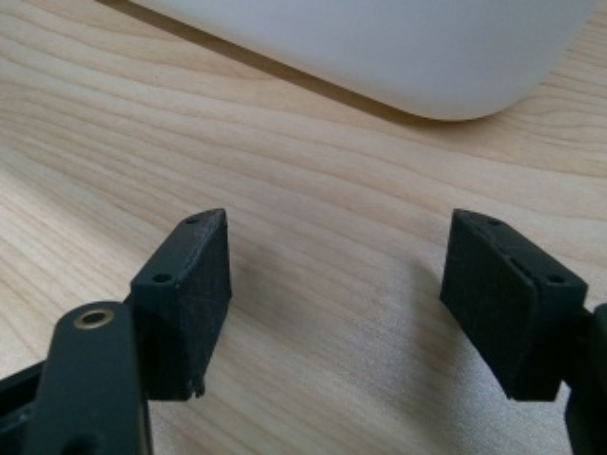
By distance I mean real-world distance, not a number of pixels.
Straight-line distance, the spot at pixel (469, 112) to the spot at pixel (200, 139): 83 mm.
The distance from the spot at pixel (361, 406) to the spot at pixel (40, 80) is 151 mm.
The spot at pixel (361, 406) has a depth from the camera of 94 mm.
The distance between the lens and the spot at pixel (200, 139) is 132 mm.
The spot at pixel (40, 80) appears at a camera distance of 146 mm.
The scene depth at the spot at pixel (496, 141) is 132 mm.
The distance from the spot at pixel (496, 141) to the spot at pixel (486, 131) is 5 mm.
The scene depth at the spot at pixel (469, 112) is 121 mm.
